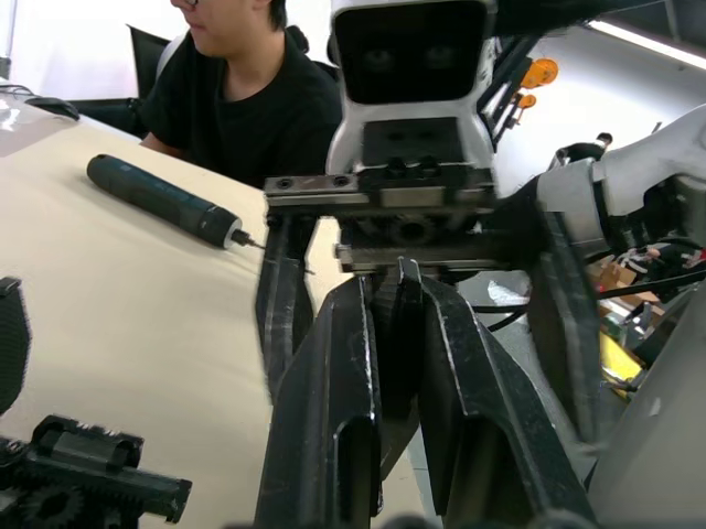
Does the electric screwdriver measure wider than 0.088m across? No.
What's the length of the vector from the black shirt to the electric screwdriver in meters? About 0.448m.
How long would the electric screwdriver be if I held it up to a ruler in meters? About 0.195m.
Camera distance of the electric screwdriver in meters? About 0.462m.
